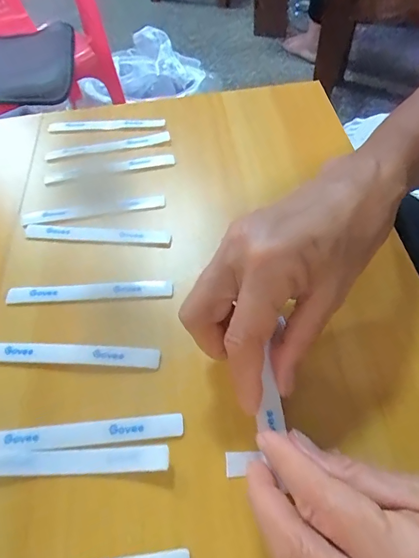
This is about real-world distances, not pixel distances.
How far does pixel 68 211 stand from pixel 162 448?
0.682ft

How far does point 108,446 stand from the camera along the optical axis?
21.0cm

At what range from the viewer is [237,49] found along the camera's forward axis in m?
1.447

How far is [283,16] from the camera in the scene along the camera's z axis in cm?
163.6

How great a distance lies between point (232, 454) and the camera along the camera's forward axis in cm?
20.4

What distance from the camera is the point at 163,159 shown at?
339mm

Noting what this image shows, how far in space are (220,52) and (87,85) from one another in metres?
0.609

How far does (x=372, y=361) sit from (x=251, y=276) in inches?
4.46

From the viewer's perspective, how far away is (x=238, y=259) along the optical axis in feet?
0.585

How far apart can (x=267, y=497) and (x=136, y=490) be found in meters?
0.077

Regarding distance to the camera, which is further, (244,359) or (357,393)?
(357,393)

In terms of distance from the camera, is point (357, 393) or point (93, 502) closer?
point (93, 502)

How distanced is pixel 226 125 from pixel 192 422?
29.4cm

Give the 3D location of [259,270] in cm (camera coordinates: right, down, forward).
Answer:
(2.3, -0.4, 17.2)

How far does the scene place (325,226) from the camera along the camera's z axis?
17.7cm

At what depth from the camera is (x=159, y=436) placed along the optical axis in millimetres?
211

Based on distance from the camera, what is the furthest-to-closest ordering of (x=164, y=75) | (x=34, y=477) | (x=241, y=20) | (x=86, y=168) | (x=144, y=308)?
(x=241, y=20), (x=164, y=75), (x=86, y=168), (x=144, y=308), (x=34, y=477)

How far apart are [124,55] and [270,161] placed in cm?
112.1

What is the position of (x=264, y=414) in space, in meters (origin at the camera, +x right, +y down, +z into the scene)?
(0.029, 0.072, 0.197)

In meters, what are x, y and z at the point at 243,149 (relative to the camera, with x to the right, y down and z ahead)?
(0.034, -0.129, 0.368)

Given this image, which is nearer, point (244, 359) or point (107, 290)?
point (244, 359)

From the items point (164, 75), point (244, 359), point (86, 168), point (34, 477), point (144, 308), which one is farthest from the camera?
point (164, 75)

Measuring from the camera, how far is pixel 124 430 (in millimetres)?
214
